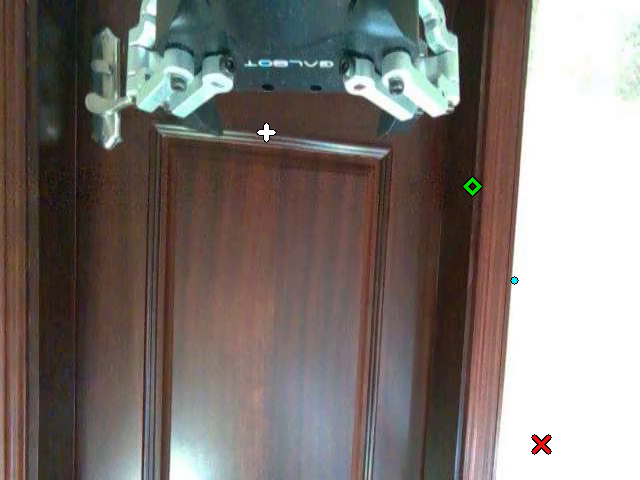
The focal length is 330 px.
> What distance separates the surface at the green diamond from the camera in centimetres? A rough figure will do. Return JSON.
{"result_cm": 58}
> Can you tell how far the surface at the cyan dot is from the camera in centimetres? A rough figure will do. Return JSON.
{"result_cm": 62}
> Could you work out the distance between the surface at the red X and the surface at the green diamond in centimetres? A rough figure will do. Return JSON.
{"result_cm": 43}
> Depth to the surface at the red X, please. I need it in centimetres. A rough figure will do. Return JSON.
{"result_cm": 65}
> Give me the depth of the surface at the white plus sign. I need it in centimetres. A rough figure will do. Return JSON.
{"result_cm": 60}
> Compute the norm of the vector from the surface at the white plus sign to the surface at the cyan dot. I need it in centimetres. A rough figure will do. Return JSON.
{"result_cm": 51}
